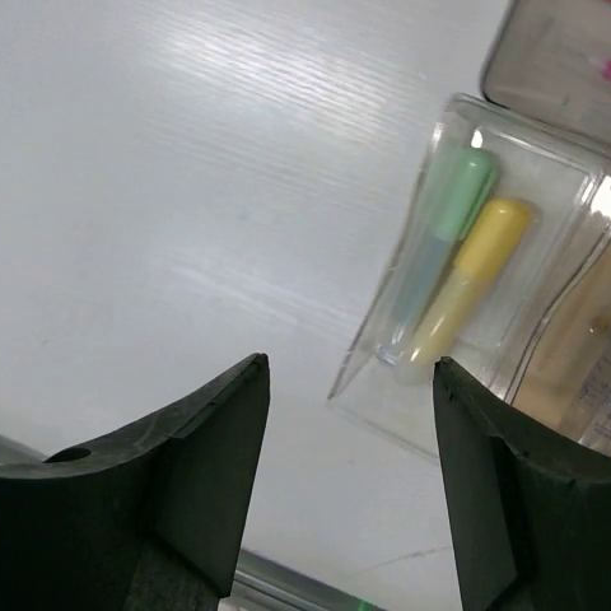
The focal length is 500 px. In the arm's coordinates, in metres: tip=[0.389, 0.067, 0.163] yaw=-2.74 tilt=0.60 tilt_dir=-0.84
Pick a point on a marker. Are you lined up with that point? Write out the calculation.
Marker: at (503, 222)
Where the gripper would land, going straight down: (415, 259)
Offset right in the picture ≈ 0.047 m
Offset up in the picture ≈ 0.026 m
Picture right, in the arm's axes = (cos(yaw), sin(yaw)) = (cos(-2.74), sin(-2.74)) = (-0.920, -0.391)
Picture up, in the arm's axes = (-sin(yaw), cos(yaw)) = (0.391, -0.920)
Move = offset right · picture right + offset up · picture up = 0.047 · (-0.920, -0.391) + 0.026 · (0.391, -0.920) = (-0.033, -0.042) m
Goal = tip + move = (0.389, 0.067) + (-0.033, -0.042) = (0.356, 0.025) m
Length of the move = √((-0.033)² + (-0.042)²) = 0.053 m
Lined up (within 0.02 m)? 0.053 ≥ 0.02, so no
